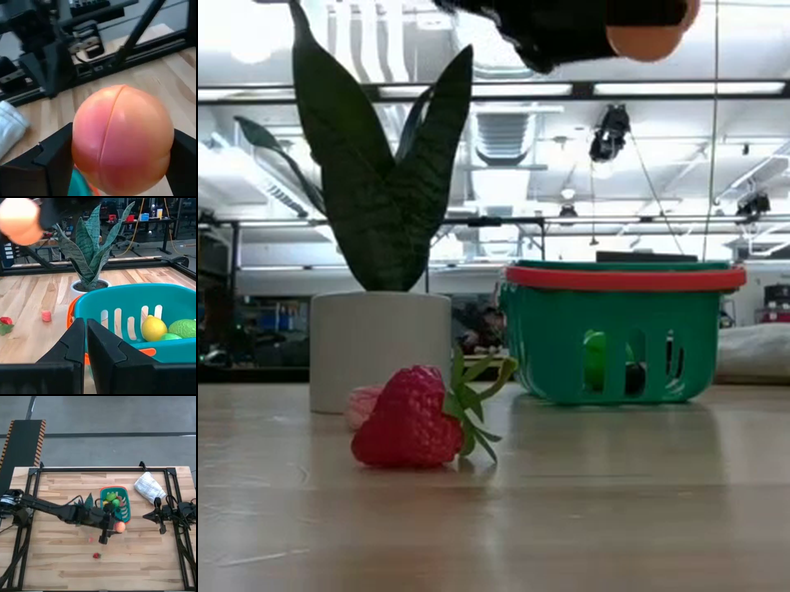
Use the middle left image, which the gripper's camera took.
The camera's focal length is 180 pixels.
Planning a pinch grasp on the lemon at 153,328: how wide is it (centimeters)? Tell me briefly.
The estimated width of the lemon at 153,328 is 3.8 centimeters.
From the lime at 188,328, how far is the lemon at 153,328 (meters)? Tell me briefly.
Between the lime at 188,328 and the lemon at 153,328, the distance is 0.049 meters.
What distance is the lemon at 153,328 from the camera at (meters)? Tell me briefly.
The camera is separated from the lemon at 153,328 by 0.287 meters.
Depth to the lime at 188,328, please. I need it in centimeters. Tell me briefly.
The estimated depth of the lime at 188,328 from the camera is 26.8 centimeters.
